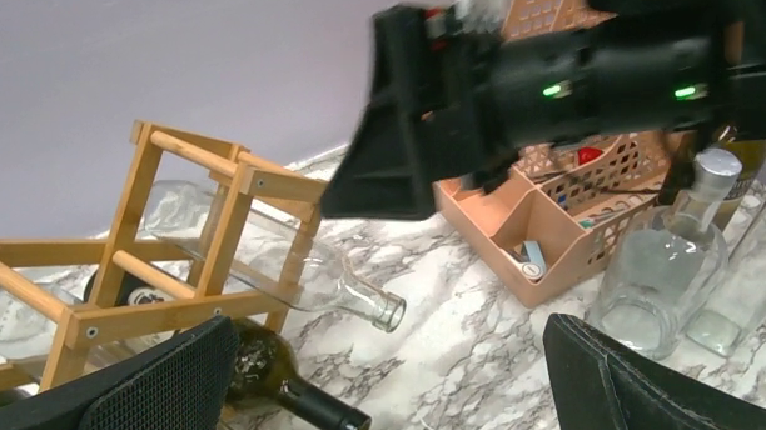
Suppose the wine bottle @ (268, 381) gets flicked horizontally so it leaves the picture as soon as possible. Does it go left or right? left
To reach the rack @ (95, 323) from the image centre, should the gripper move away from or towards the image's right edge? away from
